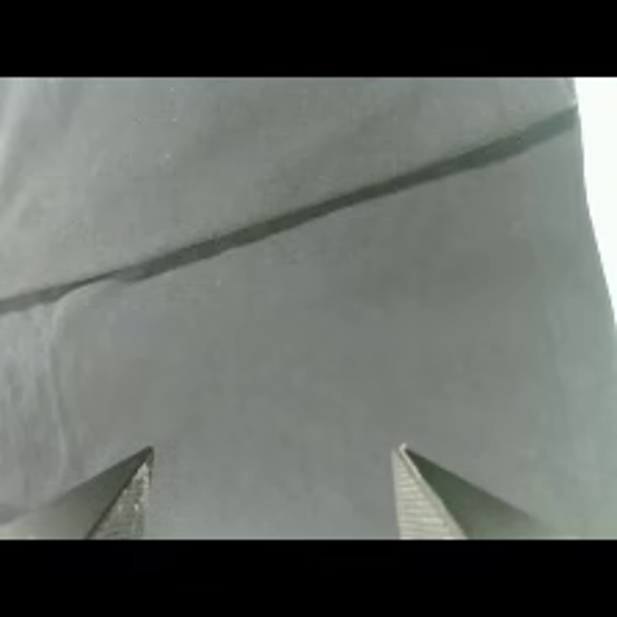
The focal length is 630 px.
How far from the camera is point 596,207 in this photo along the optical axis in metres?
0.197

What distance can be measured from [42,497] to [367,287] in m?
0.333

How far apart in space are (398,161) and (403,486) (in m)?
0.121

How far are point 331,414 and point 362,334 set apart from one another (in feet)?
0.140

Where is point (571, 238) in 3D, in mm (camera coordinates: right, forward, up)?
(98, 203, 34)

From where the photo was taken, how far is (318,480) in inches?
11.75

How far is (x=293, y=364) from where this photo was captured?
0.292 m

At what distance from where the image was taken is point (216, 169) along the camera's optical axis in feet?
0.959

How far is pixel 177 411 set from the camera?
13.96 inches

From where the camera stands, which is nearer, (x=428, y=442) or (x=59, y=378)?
(x=428, y=442)

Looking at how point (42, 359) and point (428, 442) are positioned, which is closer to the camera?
point (428, 442)

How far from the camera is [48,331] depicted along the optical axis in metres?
0.422

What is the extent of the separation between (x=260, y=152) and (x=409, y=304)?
9.4 centimetres

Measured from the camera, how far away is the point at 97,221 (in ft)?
1.179

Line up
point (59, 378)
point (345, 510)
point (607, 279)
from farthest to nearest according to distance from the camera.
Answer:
point (59, 378) → point (345, 510) → point (607, 279)

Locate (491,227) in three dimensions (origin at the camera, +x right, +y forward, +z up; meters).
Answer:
(0.077, 0.219, 0.040)

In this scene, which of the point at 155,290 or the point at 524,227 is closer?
the point at 524,227

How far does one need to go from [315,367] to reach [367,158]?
0.094 metres

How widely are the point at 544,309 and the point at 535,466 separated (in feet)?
0.190

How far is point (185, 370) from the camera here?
34.2cm

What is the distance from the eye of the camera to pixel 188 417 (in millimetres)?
350

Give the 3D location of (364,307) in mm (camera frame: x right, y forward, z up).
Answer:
(40, 259, 15)

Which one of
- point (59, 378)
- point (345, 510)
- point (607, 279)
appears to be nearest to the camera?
point (607, 279)
